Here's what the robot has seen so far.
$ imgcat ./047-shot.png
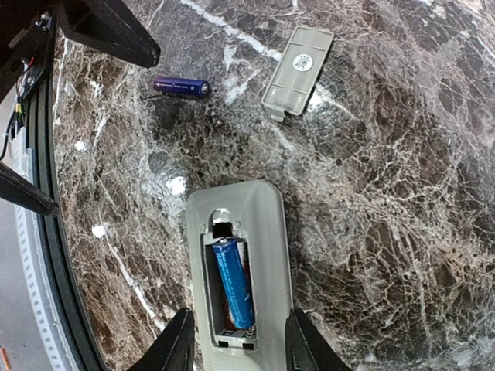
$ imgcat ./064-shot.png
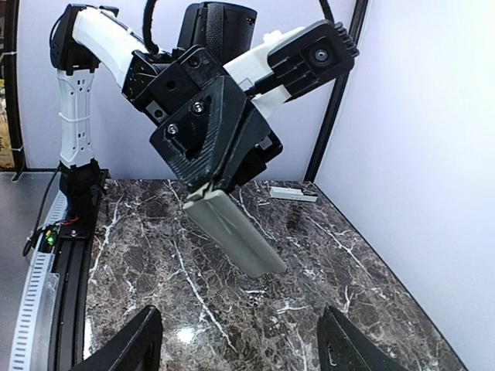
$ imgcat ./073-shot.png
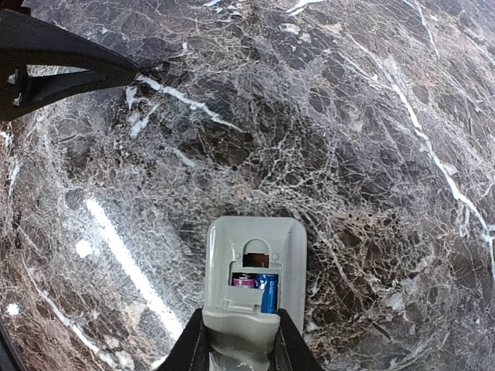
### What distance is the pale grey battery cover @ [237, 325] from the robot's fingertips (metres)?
0.011 m

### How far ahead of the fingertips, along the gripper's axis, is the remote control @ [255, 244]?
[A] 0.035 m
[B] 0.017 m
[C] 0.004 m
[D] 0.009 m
[A]

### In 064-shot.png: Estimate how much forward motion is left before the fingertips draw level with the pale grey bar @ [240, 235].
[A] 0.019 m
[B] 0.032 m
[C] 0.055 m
[B]

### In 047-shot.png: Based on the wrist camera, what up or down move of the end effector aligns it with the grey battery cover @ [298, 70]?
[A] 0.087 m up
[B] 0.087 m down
[A]

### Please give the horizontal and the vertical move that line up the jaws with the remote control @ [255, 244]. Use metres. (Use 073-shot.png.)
0.007 m to the right, 0.012 m up

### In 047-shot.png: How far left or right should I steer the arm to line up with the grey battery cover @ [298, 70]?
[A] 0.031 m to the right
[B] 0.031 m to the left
[A]

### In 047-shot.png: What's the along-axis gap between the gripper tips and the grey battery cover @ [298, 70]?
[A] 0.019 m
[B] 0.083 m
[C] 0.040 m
[B]

